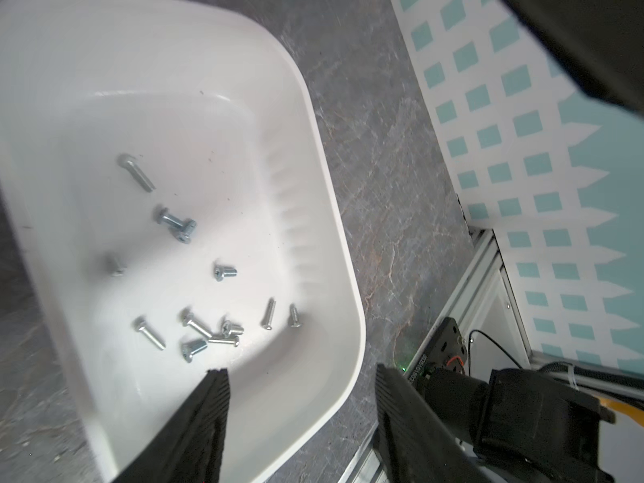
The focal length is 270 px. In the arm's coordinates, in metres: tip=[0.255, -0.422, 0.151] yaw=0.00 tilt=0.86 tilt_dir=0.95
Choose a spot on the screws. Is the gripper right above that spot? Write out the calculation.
Screws: pixel (196, 326)
Spot straight below the gripper: (205, 339)
Offset right in the image ≈ -0.007 m
Offset up in the image ≈ 0.009 m
Image right, in the arm's axes = (cos(yaw), sin(yaw)) = (cos(0.00), sin(0.00)) = (1.000, 0.000)
Image up, in the arm's axes = (-sin(yaw), cos(yaw)) = (0.000, 1.000)
Move = offset right · image right + offset up · image up = -0.007 · (1.000, 0.000) + 0.009 · (0.000, 1.000) = (-0.007, 0.009) m
Target = tip + move = (0.255, -0.422) + (-0.007, 0.009) = (0.248, -0.413) m
Distance to move = √((-0.007)² + 0.009²) = 0.011 m
Lined up (within 0.02 m)? 0.011 < 0.02, so yes
